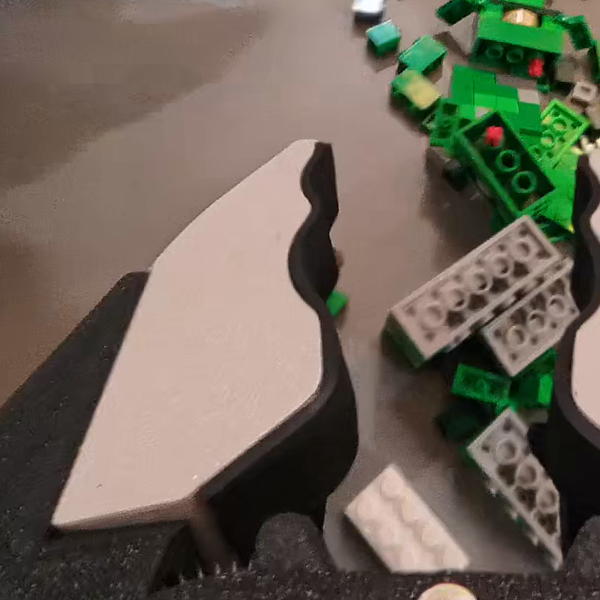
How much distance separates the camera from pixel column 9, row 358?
19.9 cm
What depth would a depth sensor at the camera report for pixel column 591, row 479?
6.8 cm
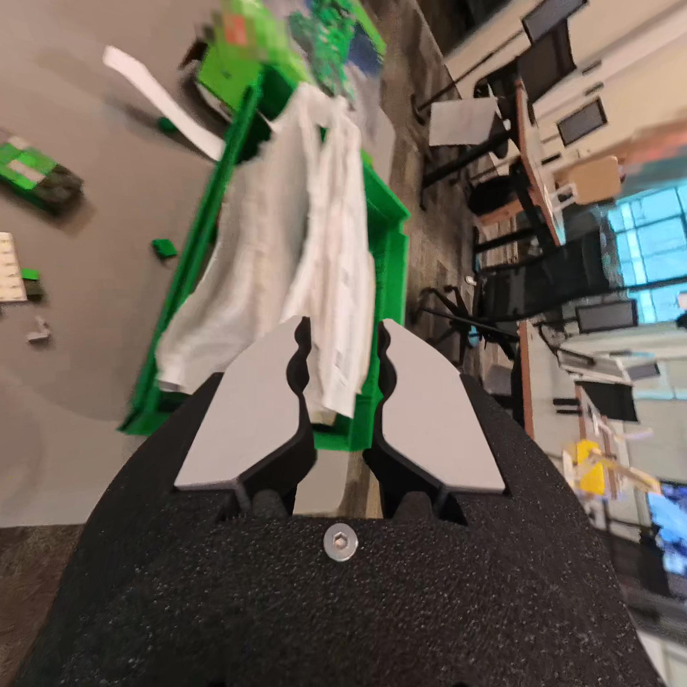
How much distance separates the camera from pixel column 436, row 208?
248.4 cm
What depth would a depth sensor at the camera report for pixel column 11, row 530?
63.5 cm
